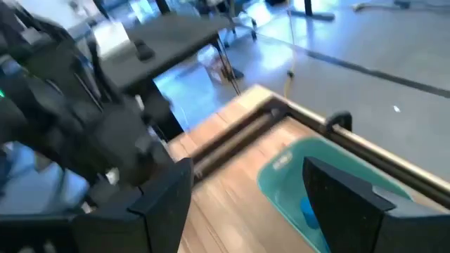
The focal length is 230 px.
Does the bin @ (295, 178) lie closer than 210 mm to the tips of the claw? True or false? False.
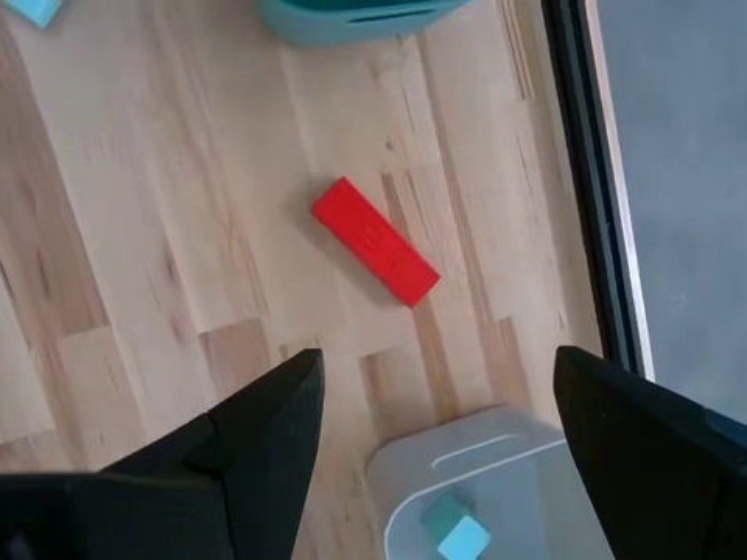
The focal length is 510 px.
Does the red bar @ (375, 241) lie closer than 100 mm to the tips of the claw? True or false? False.
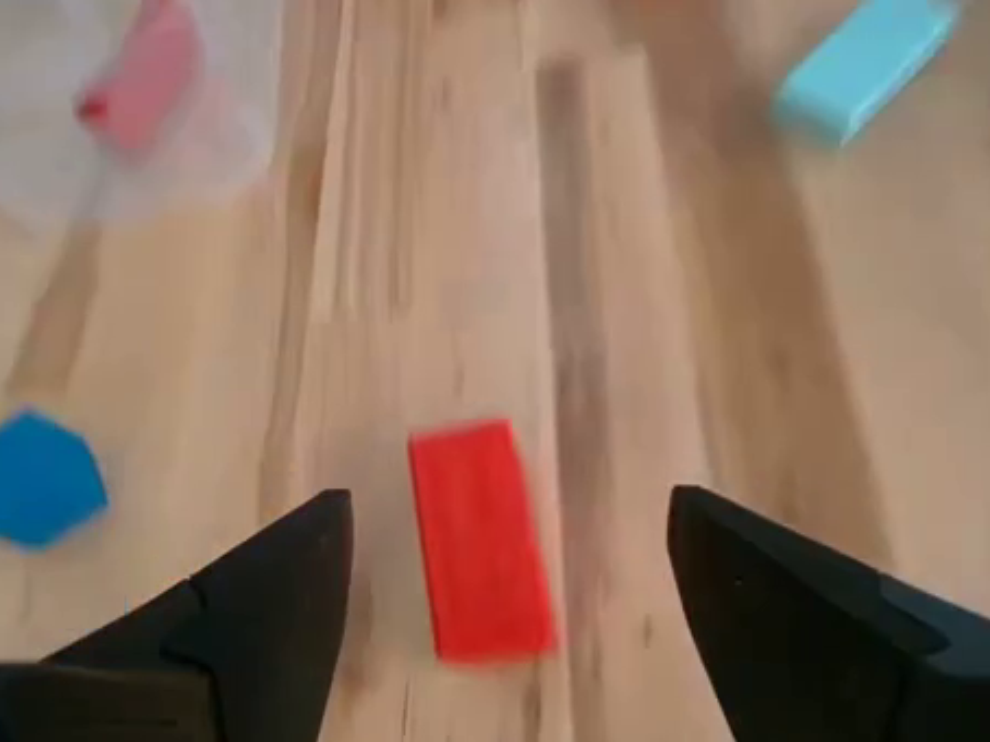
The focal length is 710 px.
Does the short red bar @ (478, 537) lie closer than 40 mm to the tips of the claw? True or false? False.
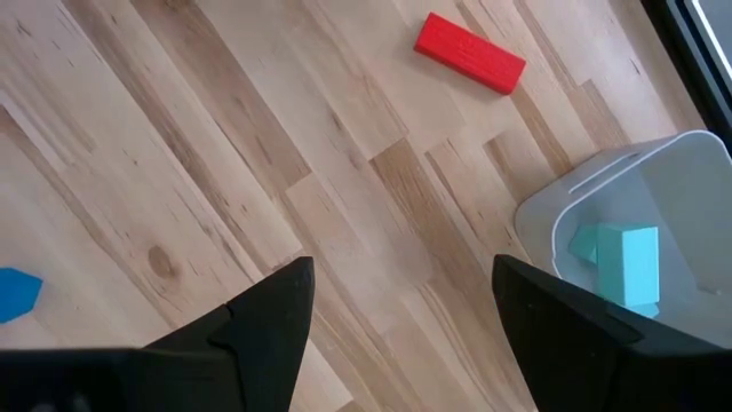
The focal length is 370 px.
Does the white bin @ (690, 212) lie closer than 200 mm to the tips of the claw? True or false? False.
